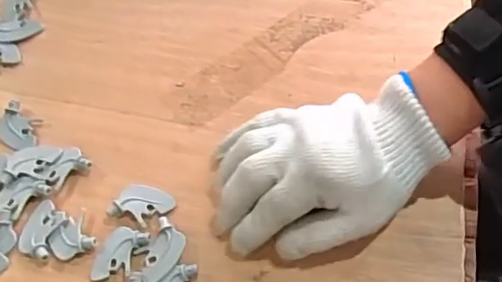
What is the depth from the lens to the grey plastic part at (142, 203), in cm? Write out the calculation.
Opposite edges: (120, 192), (171, 211)
Actual size across the view ≈ 4.2 cm
Size in the image = √((171 - 120)² + (211 - 192)²) = 54 px
Focal length ≈ 540 px
Depth = focal length × actual size / size in the image = 540 × 4.2 / 54 = 42.0 cm
